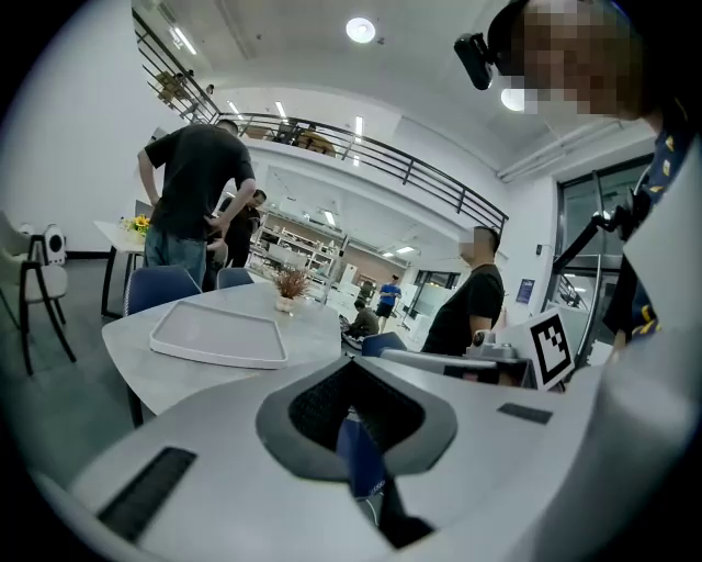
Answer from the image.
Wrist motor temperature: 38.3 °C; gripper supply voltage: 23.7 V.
Query: Measure how far the tray at column 216, row 333 and the spot at pixel column 483, row 177 are from each other. Roughly is fine.
Result: about 4.8 meters
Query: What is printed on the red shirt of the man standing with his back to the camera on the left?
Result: His shirt is black, not red.
Query: Camera distance of the spot at pixel column 324, row 208? Roughly is fine.
Result: about 4.3 meters
Query: What distance is the tray at column 216, row 333 from the camera at? Roughly is fine.
Result: about 0.4 meters
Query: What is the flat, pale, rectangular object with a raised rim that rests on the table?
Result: It is an empty tray.
Query: depth from camera for the spot at pixel column 332, row 201
Roughly is fine.
Result: about 3.9 meters
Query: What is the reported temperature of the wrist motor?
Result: The wrist motor temperature is reported as 38.3 °C.
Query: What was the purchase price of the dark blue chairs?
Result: The photo cannot show that.
